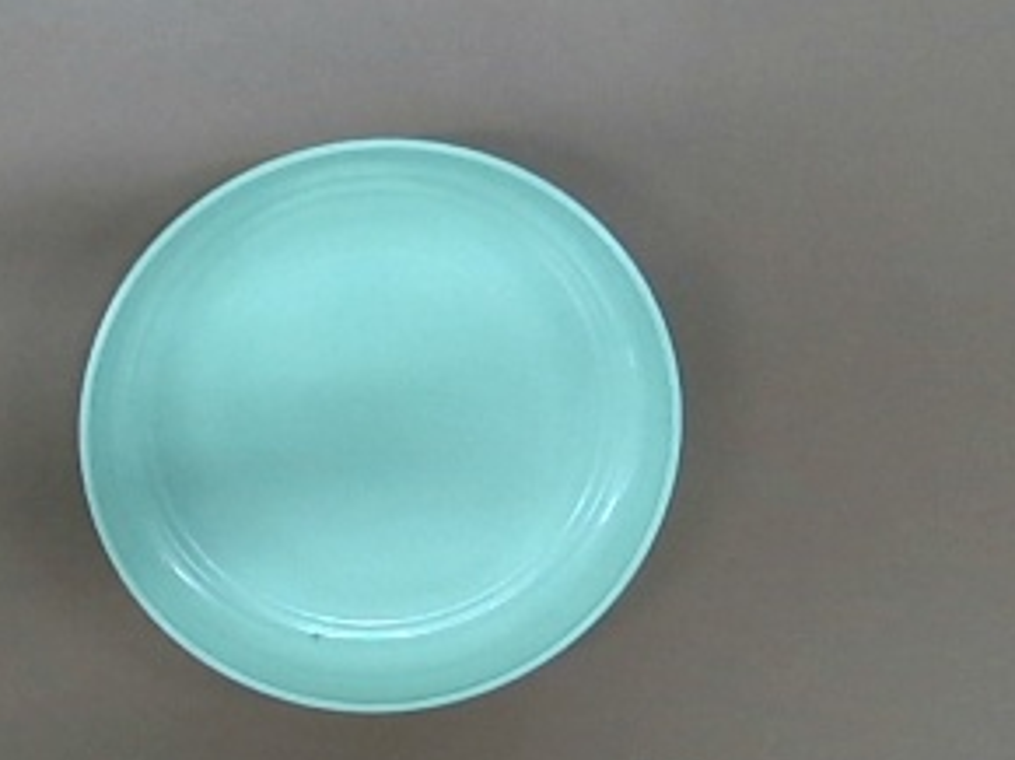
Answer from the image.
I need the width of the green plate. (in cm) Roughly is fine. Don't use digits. twenty centimetres
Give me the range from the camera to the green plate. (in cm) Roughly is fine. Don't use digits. forty-six centimetres
